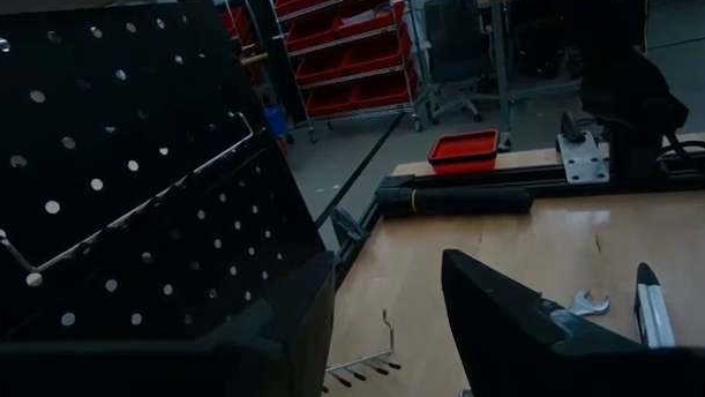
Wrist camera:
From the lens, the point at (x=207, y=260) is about 33.6 centimetres away.
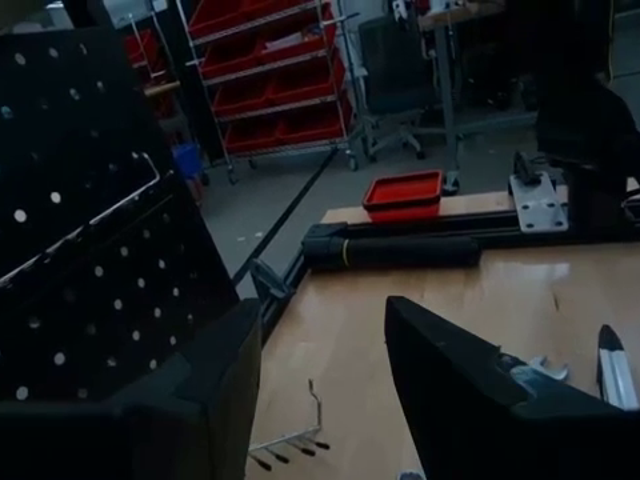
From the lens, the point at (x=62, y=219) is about 30.0 centimetres away.
